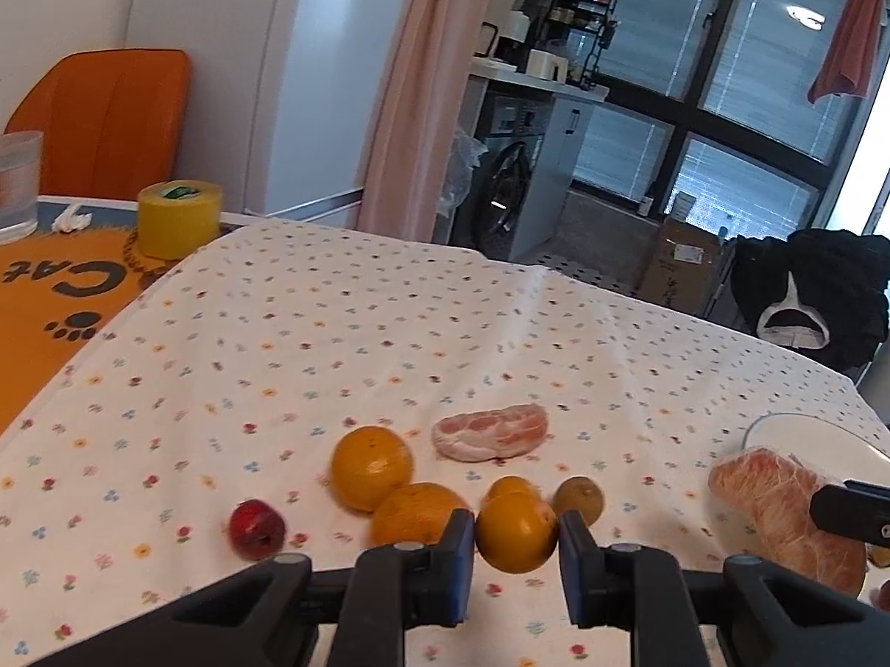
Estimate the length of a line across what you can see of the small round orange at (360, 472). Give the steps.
Real size ≈ 3.9 cm
Edge pixels: (334, 493), (401, 439)
Size in pixels = sqrt((401 - 334)^2 + (493 - 439)^2) = 86 px
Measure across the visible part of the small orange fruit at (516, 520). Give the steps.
Real size ≈ 2.2 cm
Edge pixels: (516, 492), (516, 573)
Size in pixels = 573 - 492 = 81 px
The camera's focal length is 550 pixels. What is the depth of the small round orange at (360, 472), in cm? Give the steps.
Distance from the camera = focal length * real size / size in pixels = 550 * 3.9 / 86 = 24.9 cm
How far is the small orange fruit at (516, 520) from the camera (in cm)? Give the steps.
Distance from the camera = focal length * real size / size in pixels = 550 * 2.2 / 81 = 14.9 cm
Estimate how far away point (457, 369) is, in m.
0.362
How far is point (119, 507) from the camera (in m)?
0.194
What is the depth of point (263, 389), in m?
0.292
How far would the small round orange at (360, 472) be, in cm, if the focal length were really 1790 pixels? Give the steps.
Distance from the camera = focal length * real size / size in pixels = 1790 * 3.9 / 86 = 81.2 cm
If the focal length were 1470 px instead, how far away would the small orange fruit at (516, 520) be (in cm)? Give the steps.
Distance from the camera = focal length * real size / size in pixels = 1470 * 2.2 / 81 = 39.9 cm
